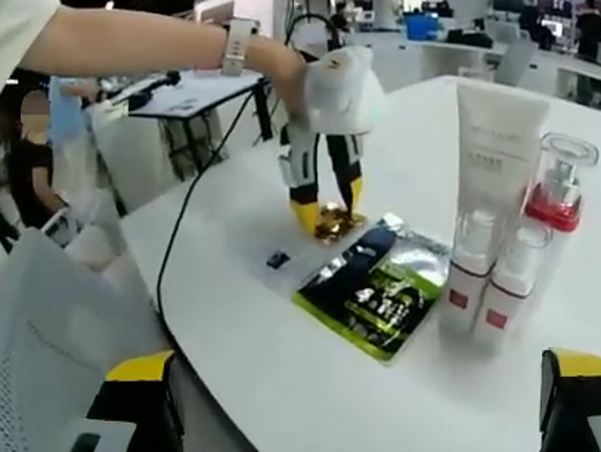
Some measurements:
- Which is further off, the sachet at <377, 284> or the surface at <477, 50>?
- The surface at <477, 50>
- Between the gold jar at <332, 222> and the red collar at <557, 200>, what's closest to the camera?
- The red collar
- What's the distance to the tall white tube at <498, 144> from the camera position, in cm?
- 16.0 cm
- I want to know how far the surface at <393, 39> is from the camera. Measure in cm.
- 246.6 cm
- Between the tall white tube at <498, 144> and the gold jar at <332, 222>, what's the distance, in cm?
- 23.0 cm
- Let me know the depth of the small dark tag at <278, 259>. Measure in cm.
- 35.2 cm
